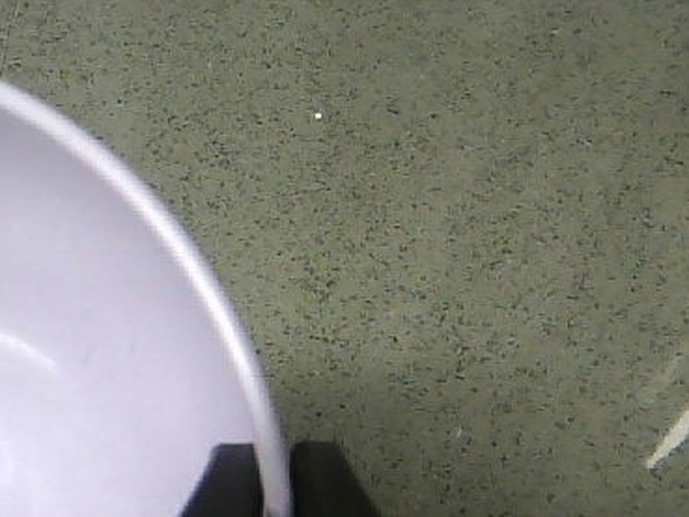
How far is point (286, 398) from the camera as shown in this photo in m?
0.393

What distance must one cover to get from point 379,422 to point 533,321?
8.7 centimetres

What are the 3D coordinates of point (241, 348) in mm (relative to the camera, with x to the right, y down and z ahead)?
(-13, 12, 120)

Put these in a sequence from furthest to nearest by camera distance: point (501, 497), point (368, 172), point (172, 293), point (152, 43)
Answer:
1. point (152, 43)
2. point (368, 172)
3. point (501, 497)
4. point (172, 293)

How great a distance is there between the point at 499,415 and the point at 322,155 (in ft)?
0.524

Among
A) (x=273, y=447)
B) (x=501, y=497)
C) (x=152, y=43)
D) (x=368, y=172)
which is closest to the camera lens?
(x=273, y=447)

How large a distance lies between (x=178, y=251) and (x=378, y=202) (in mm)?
334

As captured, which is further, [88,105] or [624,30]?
[624,30]

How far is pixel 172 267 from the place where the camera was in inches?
5.53

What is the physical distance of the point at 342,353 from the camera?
0.407 metres

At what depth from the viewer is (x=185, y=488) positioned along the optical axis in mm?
150

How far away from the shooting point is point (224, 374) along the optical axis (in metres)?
0.139

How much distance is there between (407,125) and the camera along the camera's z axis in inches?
19.16

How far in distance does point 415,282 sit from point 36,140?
0.995ft

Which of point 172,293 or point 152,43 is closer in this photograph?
point 172,293

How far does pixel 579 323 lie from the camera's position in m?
0.425

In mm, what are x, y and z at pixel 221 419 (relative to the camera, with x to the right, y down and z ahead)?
(-19, 25, 142)

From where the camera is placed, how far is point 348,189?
1.508ft

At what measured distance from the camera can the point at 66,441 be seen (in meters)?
0.161

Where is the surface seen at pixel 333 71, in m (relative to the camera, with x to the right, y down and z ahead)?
(-0.006, -0.101, 0.506)

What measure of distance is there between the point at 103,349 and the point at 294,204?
0.298 m

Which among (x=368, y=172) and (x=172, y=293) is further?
(x=368, y=172)

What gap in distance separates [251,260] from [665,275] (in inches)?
7.58
